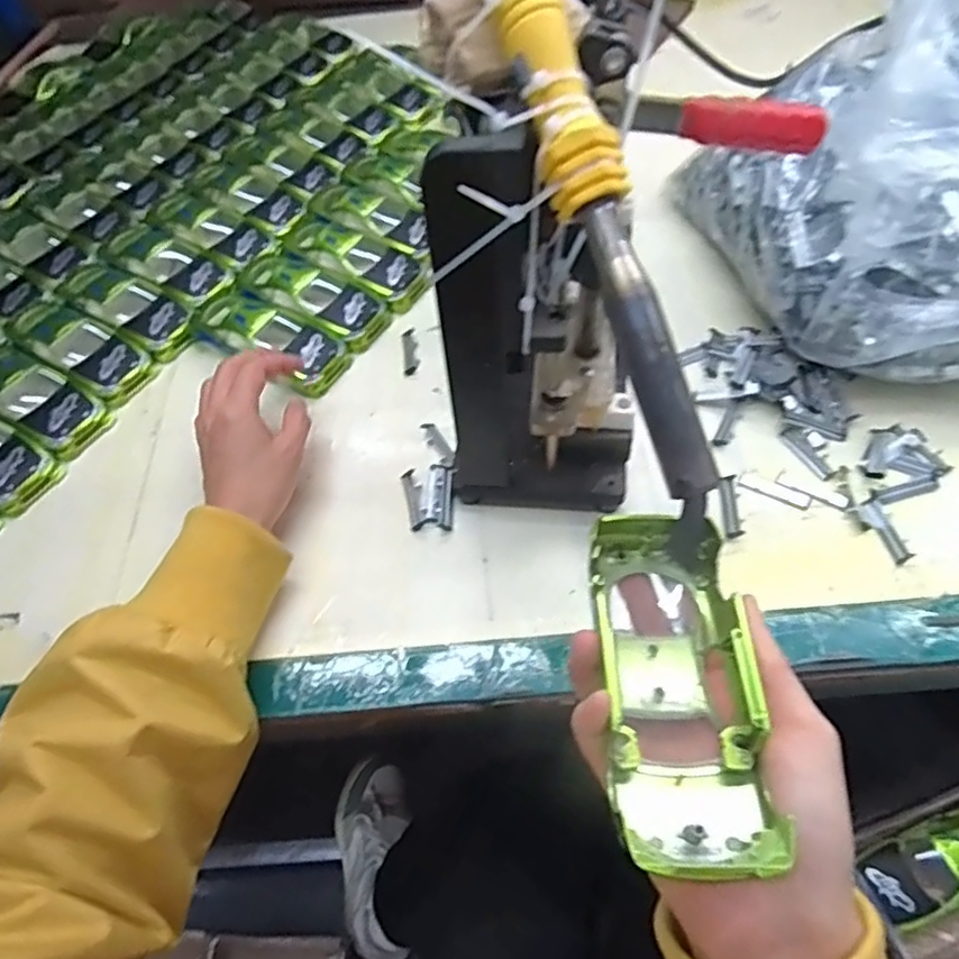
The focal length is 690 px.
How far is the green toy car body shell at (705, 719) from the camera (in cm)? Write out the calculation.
Edge pixels: (636, 514), (715, 881)
Actual size ≈ 13.7 cm
Size in pixels = sqrt((715 - 636)^2 + (881 - 514)^2) = 375 px
Distance = focal length * actual size / size in pixels = 690 * 13.7 / 375 = 25.2 cm
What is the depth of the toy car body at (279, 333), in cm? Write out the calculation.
Edge pixels: (212, 308), (340, 376)
Actual size ≈ 11.2 cm
Size in pixels = sqrt((340 - 212)^2 + (376 - 308)^2) = 145 px
Distance = focal length * actual size / size in pixels = 690 * 11.2 / 145 = 53.3 cm
